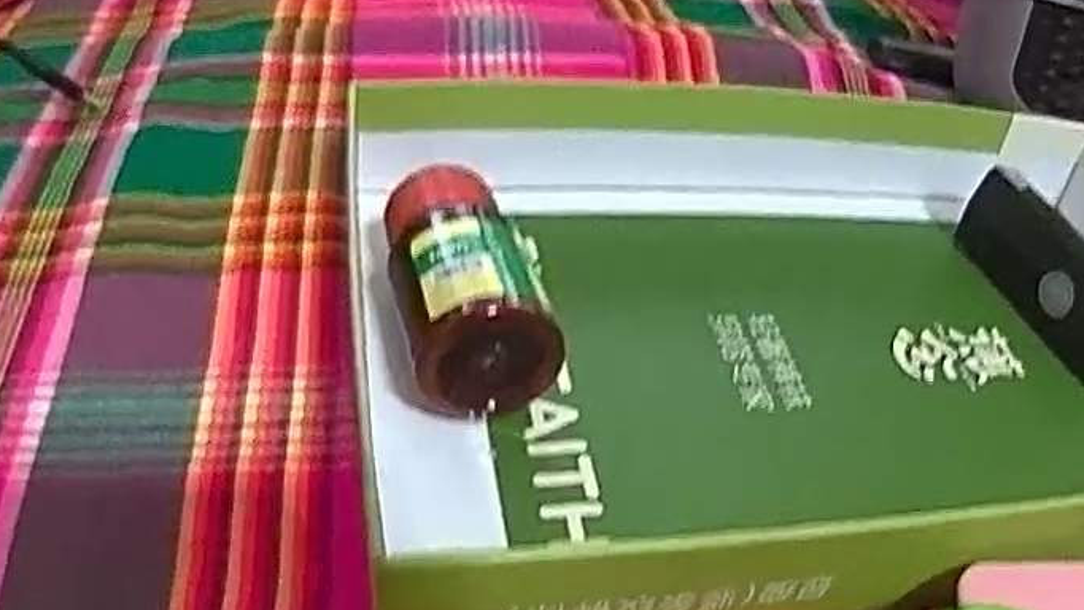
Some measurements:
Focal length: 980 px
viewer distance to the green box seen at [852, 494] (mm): 205
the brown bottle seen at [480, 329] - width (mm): 27
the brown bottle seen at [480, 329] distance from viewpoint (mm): 191
